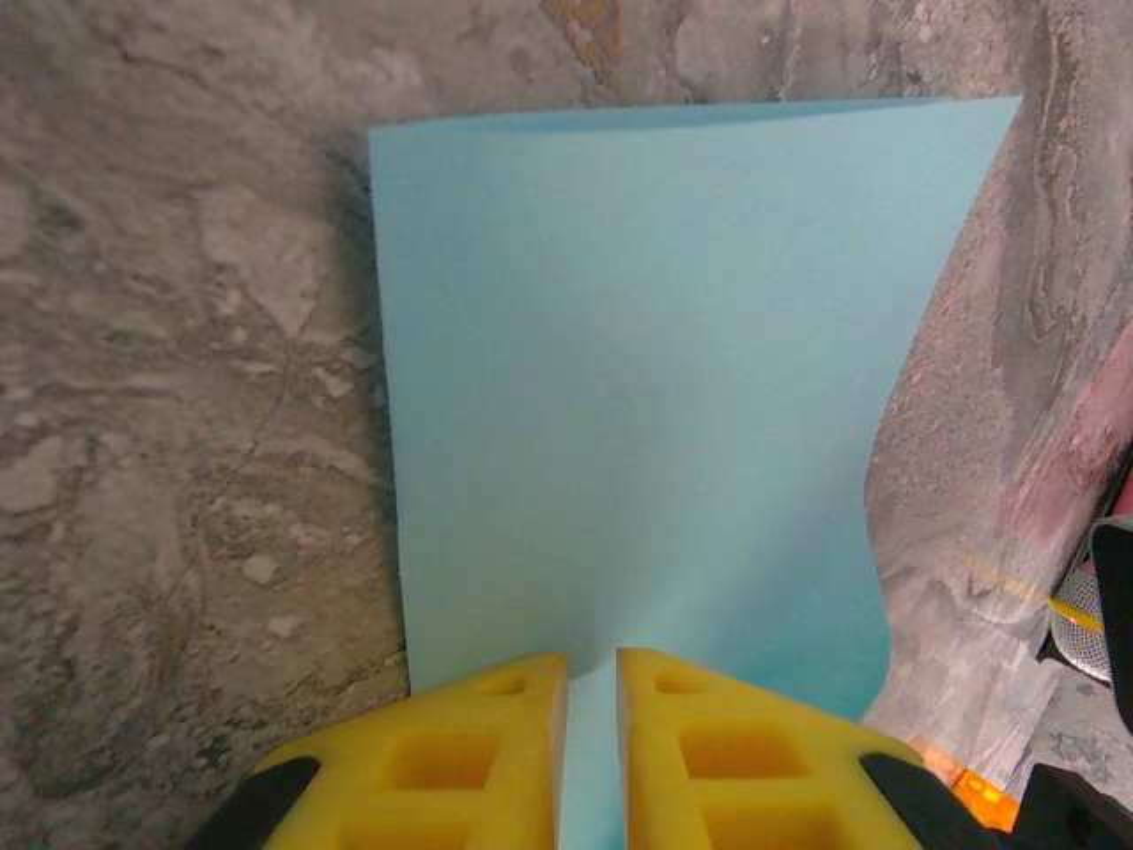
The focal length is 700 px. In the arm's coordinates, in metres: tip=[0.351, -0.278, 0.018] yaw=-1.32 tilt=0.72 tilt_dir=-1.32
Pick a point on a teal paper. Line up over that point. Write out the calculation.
Teal paper: pixel (650, 310)
Where the gripper would land: (571, 675)
Offset right in the picture ≈ 0.010 m
Offset up in the picture ≈ 0.050 m
Picture right, in the arm's axes = (cos(yaw), sin(yaw)) = (cos(-1.32), sin(-1.32)) = (0.248, -0.969)
Picture up, in the arm's axes = (-sin(yaw), cos(yaw)) = (0.969, 0.248)
Move = offset right × picture right + offset up × picture up = 0.010 × (0.248, -0.969) + 0.050 × (0.969, 0.248) = (0.051, 0.003) m
Goal = tip + move = (0.351, -0.278) + (0.051, 0.003) = (0.402, -0.275) m
Distance to move = √(0.051² + 0.003²) = 0.051 m
Lined up before the move (within 0.02 m)? 0.051 ≥ 0.02, so no
